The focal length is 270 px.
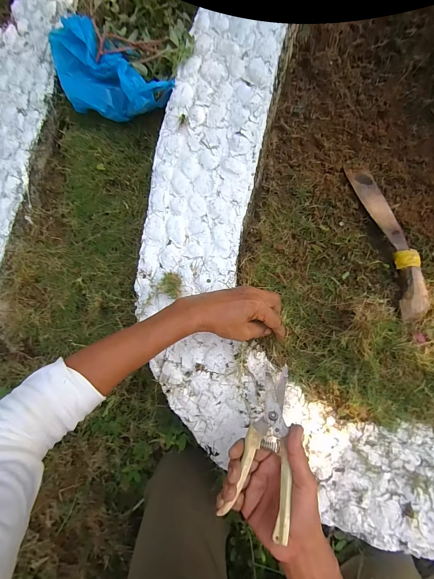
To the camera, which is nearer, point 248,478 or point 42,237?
point 248,478

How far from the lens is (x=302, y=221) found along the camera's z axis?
0.512 metres

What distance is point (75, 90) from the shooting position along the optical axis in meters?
0.513

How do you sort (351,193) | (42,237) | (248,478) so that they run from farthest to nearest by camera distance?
(42,237) → (351,193) → (248,478)

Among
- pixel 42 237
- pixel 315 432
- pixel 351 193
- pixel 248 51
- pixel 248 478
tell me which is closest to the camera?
pixel 248 478

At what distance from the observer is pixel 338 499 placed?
14.17 inches

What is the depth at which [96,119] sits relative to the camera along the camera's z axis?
549mm

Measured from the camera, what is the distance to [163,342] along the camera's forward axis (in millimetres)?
308

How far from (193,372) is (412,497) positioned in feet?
1.057

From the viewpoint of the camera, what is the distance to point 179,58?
0.459m

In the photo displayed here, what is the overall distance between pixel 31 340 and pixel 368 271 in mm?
725

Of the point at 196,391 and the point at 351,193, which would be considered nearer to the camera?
the point at 196,391

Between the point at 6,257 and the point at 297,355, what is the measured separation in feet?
1.932

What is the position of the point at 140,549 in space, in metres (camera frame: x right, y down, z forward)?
(-0.130, 0.443, 0.461)

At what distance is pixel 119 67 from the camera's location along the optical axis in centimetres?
46.2

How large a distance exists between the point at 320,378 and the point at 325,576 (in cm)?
20.0

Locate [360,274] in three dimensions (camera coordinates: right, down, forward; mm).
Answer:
(240, -26, 452)

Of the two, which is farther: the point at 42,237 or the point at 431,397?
the point at 42,237

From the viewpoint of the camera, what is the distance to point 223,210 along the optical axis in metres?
0.422

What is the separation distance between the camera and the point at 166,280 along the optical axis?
41.8cm

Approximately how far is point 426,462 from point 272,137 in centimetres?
55.2

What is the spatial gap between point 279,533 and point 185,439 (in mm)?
266

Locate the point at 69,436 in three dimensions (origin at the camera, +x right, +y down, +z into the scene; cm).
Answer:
(-33.3, 33.3, 61.2)
